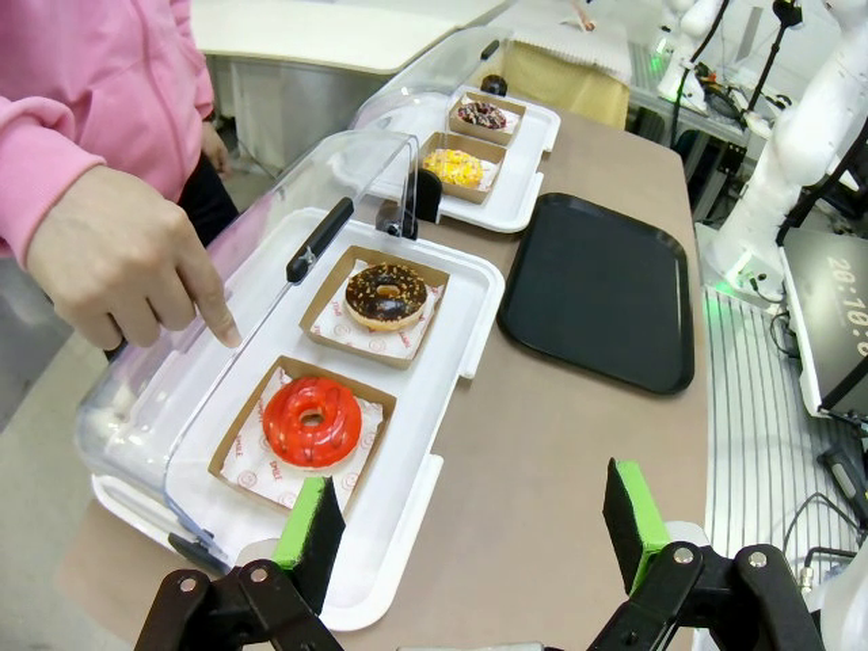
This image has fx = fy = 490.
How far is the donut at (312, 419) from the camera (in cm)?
45.0
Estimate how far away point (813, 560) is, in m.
0.532
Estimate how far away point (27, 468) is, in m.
1.176
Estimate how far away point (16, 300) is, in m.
1.542
